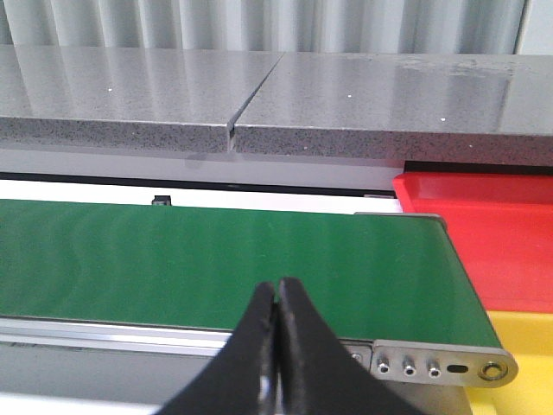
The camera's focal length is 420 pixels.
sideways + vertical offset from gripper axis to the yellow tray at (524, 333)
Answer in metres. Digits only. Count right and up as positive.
[0.186, -0.139]
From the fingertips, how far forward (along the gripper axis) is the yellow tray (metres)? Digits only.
0.171
